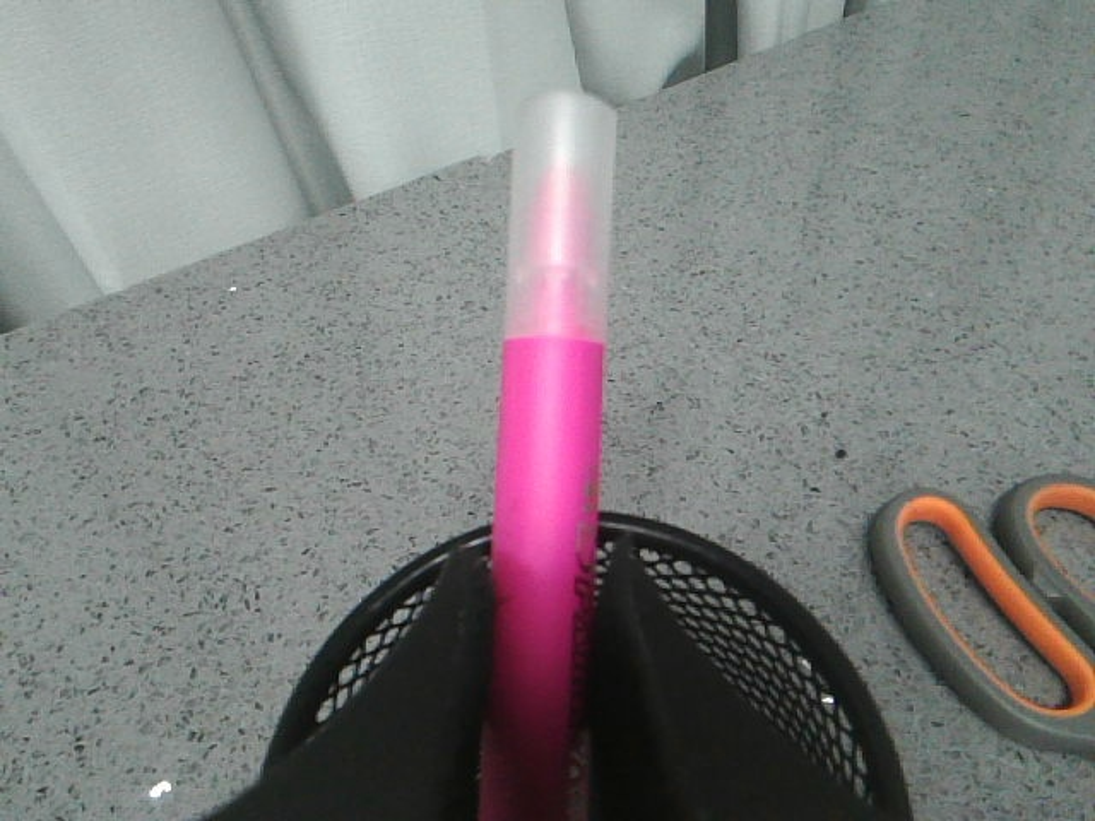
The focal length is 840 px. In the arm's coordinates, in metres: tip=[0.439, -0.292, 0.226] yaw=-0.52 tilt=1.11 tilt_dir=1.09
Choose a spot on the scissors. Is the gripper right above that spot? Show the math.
Scissors: pixel (1039, 597)
Going straight down, the gripper lands at: (545, 616)
Error right in the image ≈ 0.123 m
Error up in the image ≈ 0.053 m
Image right, in the arm's axes = (cos(yaw), sin(yaw)) = (cos(-0.52), sin(-0.52)) = (0.868, -0.497)
Image up, in the arm's axes = (-sin(yaw), cos(yaw)) = (0.497, 0.868)
Move = error right · image right + error up · image up = 0.123 · (0.868, -0.497) + 0.053 · (0.497, 0.868) = (0.133, -0.015) m
Target = tip + move = (0.439, -0.292) + (0.133, -0.015) = (0.572, -0.307) m
Distance to move = √(0.133² + (-0.015)²) = 0.134 m
Lined up (within 0.02 m)? 0.134 ≥ 0.02, so no
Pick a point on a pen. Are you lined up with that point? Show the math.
Pen: pixel (560, 206)
Going straight down, the gripper lands at: (545, 616)
Error right in the image ≈ 0.003 m
Error up in the image ≈ 0.031 m
Image right, in the arm's axes = (cos(yaw), sin(yaw)) = (cos(-0.52), sin(-0.52)) = (0.868, -0.497)
Image up, in the arm's axes = (-sin(yaw), cos(yaw)) = (0.497, 0.868)
Move = error right · image right + error up · image up = 0.003 · (0.868, -0.497) + 0.031 · (0.497, 0.868) = (0.018, 0.025) m
Target = tip + move = (0.439, -0.292) + (0.018, 0.025) = (0.457, -0.267) m
Distance to move = √(0.018² + 0.025²) = 0.031 m
Lined up (within 0.02 m)? 0.031 ≥ 0.02, so no
